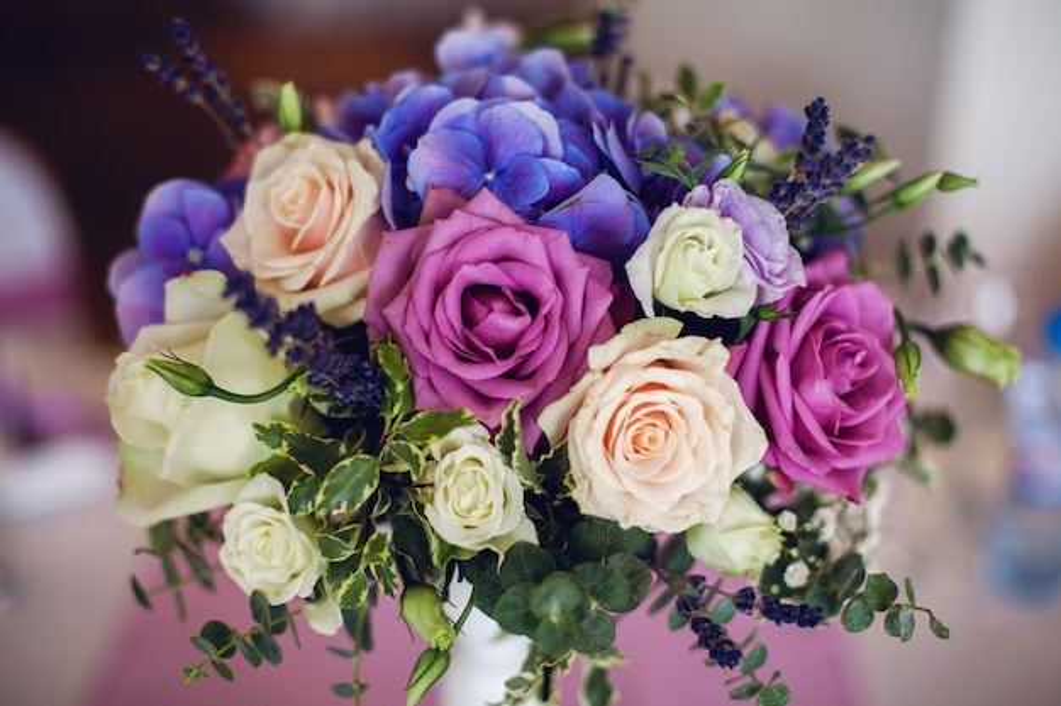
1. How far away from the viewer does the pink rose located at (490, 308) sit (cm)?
43 cm.
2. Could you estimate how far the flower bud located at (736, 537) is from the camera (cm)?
44 cm.
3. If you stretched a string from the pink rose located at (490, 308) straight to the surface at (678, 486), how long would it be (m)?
0.08 m.
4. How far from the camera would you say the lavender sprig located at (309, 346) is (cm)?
41 cm.
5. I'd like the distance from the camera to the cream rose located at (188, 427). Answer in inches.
17 in.
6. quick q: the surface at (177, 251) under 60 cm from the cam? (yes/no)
Yes.
